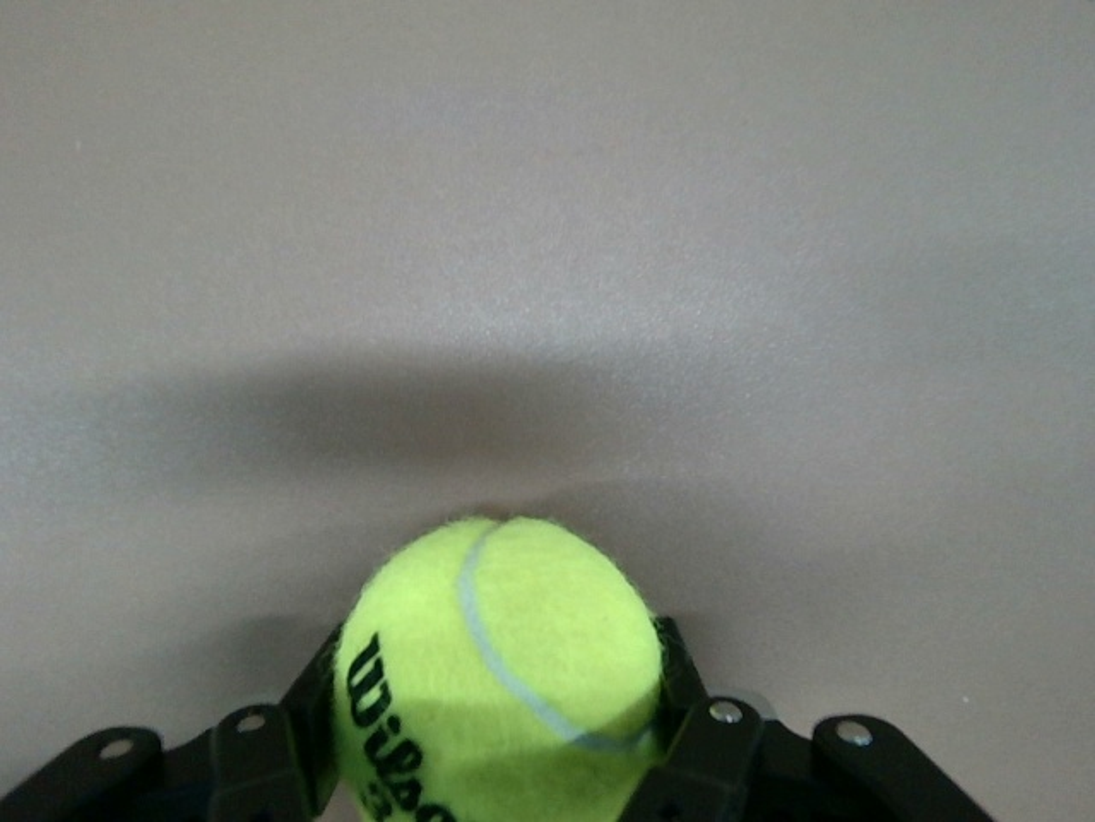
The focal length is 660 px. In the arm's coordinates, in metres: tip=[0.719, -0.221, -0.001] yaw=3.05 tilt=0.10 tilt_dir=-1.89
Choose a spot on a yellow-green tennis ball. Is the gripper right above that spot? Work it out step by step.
Yellow-green tennis ball: at (497, 675)
Spot straight below the gripper: (507, 654)
Gap right in the image ≈ 0.001 m
Gap up in the image ≈ 0.015 m (as if seen from straight overhead; perspective puts the point's pixel below the landing spot)
Image right, in the arm's axes = (cos(yaw), sin(yaw)) = (cos(3.05), sin(3.05)) = (-0.996, 0.091)
Image up, in the arm's axes = (-sin(yaw), cos(yaw)) = (-0.091, -0.996)
Move = gap right × image right + gap up × image up = 0.001 × (-0.996, 0.091) + 0.015 × (-0.091, -0.996) = (-0.002, -0.015) m
Goal = tip + move = (0.719, -0.221) + (-0.002, -0.015) = (0.717, -0.236) m
Length of the move = √((-0.002)² + (-0.015)²) = 0.015 m
Lined up (within 0.02 m)? 0.015 < 0.02, so yes
